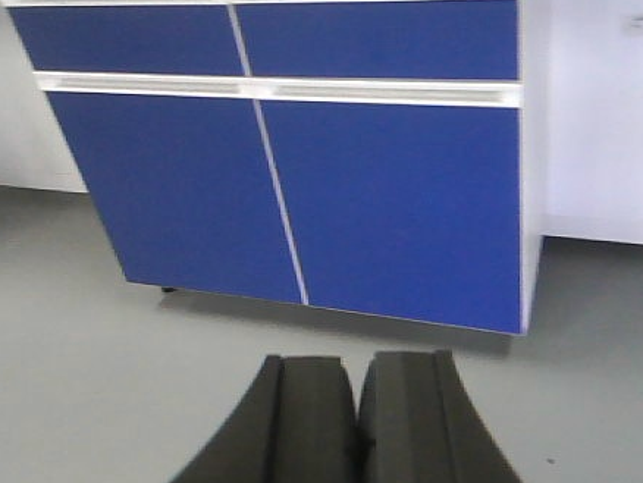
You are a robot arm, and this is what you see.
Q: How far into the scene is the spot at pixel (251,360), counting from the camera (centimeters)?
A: 134.3 cm or so.
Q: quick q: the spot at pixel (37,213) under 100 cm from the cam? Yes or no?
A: no
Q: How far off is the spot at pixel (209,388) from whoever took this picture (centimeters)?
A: It's 130.2 cm away.
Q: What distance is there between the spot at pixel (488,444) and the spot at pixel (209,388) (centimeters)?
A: Roughly 125.0 cm in a straight line.
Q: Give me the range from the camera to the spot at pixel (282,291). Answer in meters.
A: The spot at pixel (282,291) sits about 1.317 m away.
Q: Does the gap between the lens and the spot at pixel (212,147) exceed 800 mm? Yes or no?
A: yes
